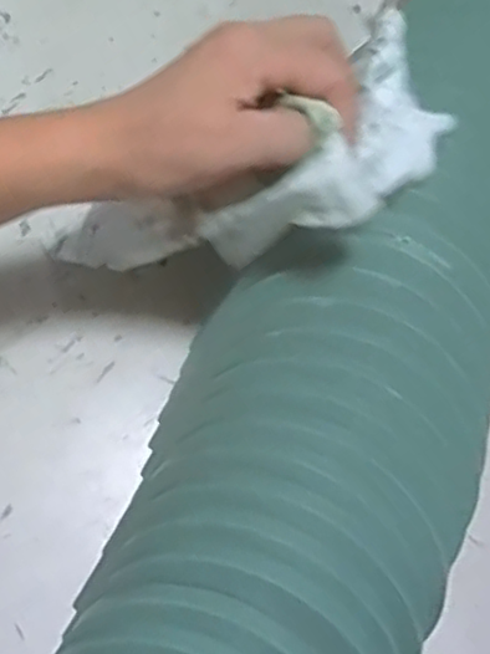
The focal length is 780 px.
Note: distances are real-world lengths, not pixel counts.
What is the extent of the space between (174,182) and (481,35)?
9.51 inches

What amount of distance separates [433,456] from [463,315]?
68mm

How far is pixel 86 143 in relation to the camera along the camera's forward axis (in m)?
0.310

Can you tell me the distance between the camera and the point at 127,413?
18.88 inches

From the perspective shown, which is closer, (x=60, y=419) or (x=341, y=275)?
(x=341, y=275)

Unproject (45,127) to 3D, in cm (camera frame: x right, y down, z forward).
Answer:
(-8.4, -8.4, 31.4)

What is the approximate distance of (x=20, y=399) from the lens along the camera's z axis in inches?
18.73

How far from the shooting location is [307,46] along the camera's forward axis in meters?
0.332

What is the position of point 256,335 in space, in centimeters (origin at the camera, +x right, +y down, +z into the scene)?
(0.5, 0.3, 38.5)

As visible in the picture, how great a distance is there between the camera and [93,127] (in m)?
0.314

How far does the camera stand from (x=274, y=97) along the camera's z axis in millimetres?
318

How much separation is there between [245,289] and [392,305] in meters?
0.076

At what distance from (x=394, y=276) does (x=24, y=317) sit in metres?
0.240

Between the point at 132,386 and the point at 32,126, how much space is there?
212 mm

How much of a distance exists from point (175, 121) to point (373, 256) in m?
0.130

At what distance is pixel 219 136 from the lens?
11.93 inches

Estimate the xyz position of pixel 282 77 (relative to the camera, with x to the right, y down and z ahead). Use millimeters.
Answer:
(15, -104, 319)

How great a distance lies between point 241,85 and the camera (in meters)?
0.308

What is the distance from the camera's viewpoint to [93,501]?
18.17 inches

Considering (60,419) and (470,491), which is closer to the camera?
(470,491)
